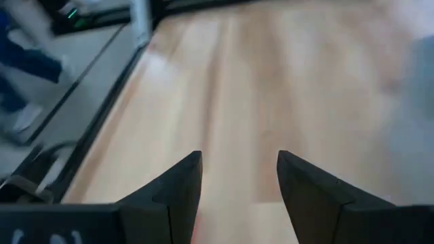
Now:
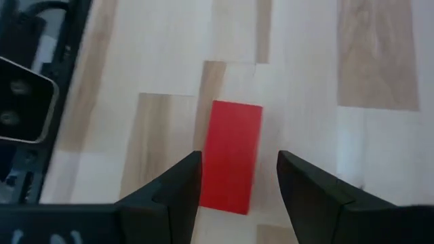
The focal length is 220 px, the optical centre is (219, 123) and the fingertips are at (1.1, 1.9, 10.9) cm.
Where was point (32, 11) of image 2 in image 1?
[51, 150]
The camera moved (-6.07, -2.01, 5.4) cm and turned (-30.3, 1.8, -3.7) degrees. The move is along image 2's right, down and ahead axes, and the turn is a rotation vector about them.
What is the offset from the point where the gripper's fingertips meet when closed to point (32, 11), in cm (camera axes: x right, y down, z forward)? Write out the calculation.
In image 1: (51, 150)
Lens distortion: too large to triangulate
Depth by eye ≈ 14.8 cm
Right of the camera = (x - centre x) × depth / focal length = (32 - 219) × 14.8 / 220 = -12.6 cm
Down from the camera = (y - centre y) × depth / focal length = (11 - 123) × 14.8 / 220 = -7.5 cm
Offset = (right, down, depth) - fingertips = (-12.6, -7.5, 14.8) - (1.1, 1.9, 10.9) = (-13.7, -9.4, 3.9) cm
Between the fingers? no
